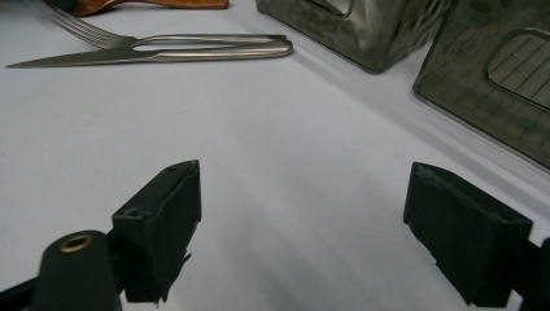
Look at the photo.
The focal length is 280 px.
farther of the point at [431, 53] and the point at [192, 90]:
the point at [192, 90]
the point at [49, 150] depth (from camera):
173 millimeters
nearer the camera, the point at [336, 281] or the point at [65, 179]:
the point at [336, 281]
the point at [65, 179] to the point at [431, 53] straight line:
230 millimeters
